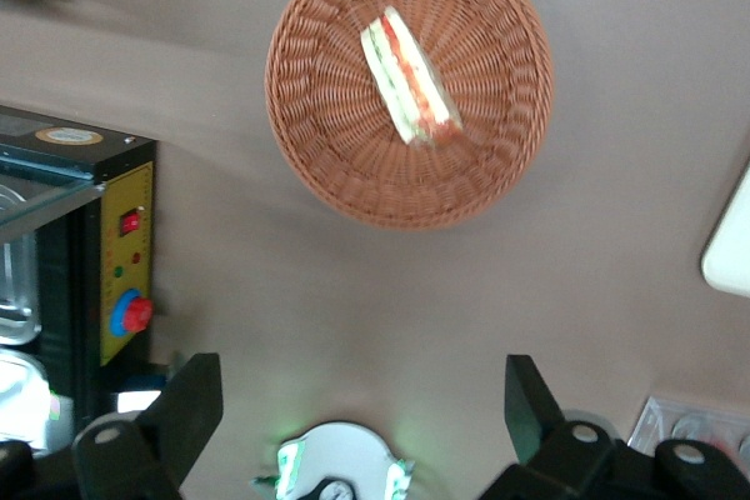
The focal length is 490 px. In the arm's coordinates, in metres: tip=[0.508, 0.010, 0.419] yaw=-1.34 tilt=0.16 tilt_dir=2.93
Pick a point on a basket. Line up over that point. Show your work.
Basket: at (313, 138)
Where the gripper would land: (414, 143)
Offset right in the picture: about -0.114 m
Offset up in the picture: about 0.008 m
Picture right, in the arm's axes = (cos(yaw), sin(yaw)) = (cos(-1.34), sin(-1.34)) = (0.229, -0.973)
Picture up, in the arm's axes = (-sin(yaw), cos(yaw)) = (0.973, 0.229)
Move = offset right * picture right + offset up * picture up = -0.114 * (0.229, -0.973) + 0.008 * (0.973, 0.229) = (-0.018, 0.113) m
Target = tip + move = (0.508, 0.010) + (-0.018, 0.113) = (0.490, 0.123) m
Length of the move = sqrt((-0.018)^2 + 0.113^2) = 0.114 m
Lined up to begin with (within 0.02 m)? 0.114 >= 0.02, so no
